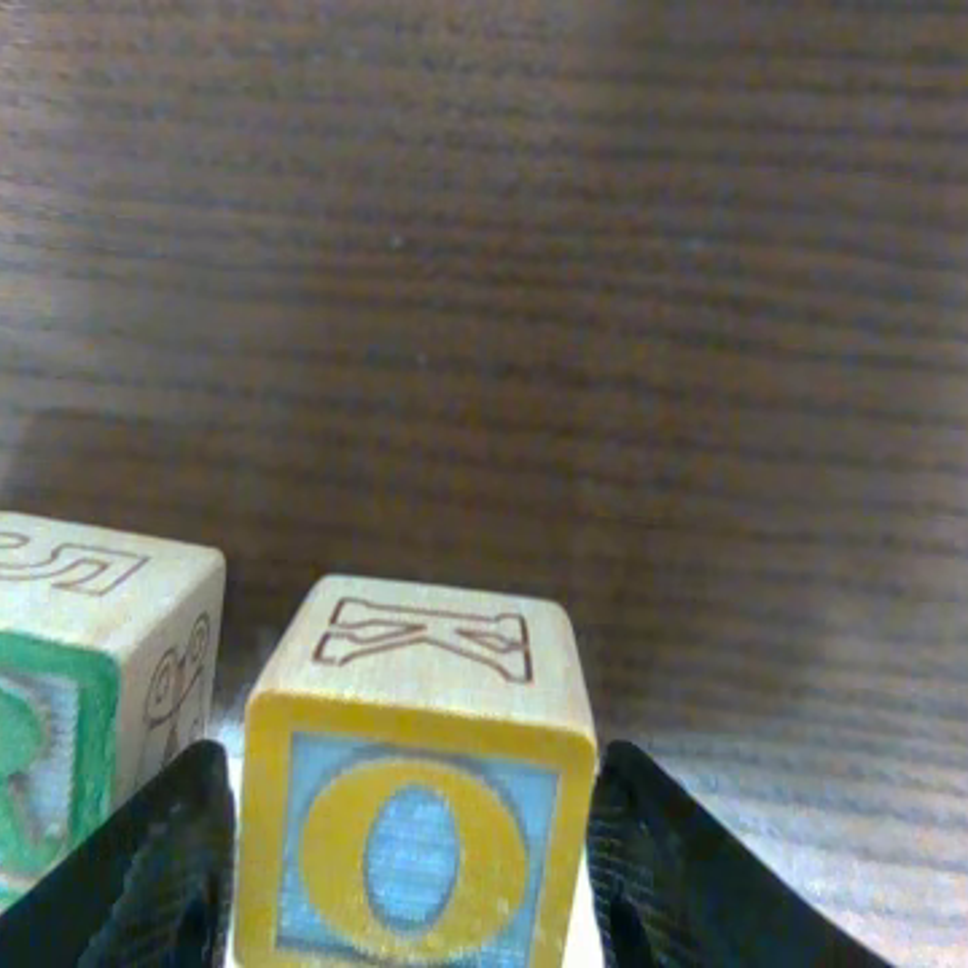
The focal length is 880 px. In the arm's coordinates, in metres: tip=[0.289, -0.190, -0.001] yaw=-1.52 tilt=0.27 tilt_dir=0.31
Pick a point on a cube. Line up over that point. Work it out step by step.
Cube: at (4, 670)
Going straight down, the gripper lands at: (392, 793)
Error right in the image ≈ -0.032 m
Error up in the image ≈ 0.022 m
Image right, in the arm's axes = (cos(yaw), sin(yaw)) = (cos(-1.52), sin(-1.52)) = (0.051, -0.999)
Image up, in the arm's axes = (-sin(yaw), cos(yaw)) = (0.999, 0.051)
Move = error right * image right + error up * image up = -0.032 * (0.051, -0.999) + 0.022 * (0.999, 0.051) = (0.020, 0.033) m
Goal = tip + move = (0.289, -0.190) + (0.020, 0.033) = (0.309, -0.157) m
Length of the move = sqrt(0.020^2 + 0.033^2) = 0.039 m
Lined up before the move (within 0.02 m)? 0.039 >= 0.02, so no
